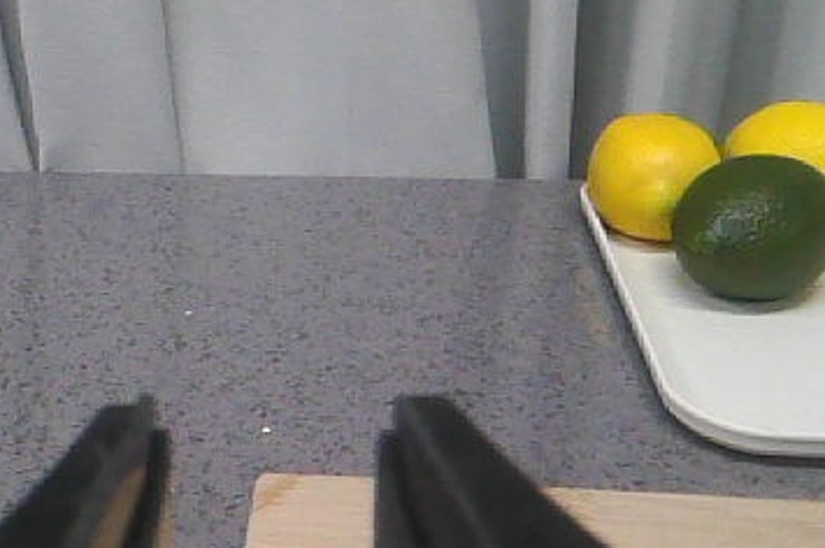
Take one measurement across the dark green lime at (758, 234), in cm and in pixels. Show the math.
True size: about 6.8 cm
Endpoints: (758, 154), (758, 303)
Size in pixels = 303 - 154 = 149 px
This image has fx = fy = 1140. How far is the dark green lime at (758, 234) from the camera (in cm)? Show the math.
Depth = focal length * true size / size in pixels = 1140 * 6.8 / 149 = 52.0 cm
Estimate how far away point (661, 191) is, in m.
0.561
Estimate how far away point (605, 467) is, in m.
0.414
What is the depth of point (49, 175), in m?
0.699
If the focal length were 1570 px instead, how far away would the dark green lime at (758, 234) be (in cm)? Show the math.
Depth = focal length * true size / size in pixels = 1570 * 6.8 / 149 = 71.7 cm
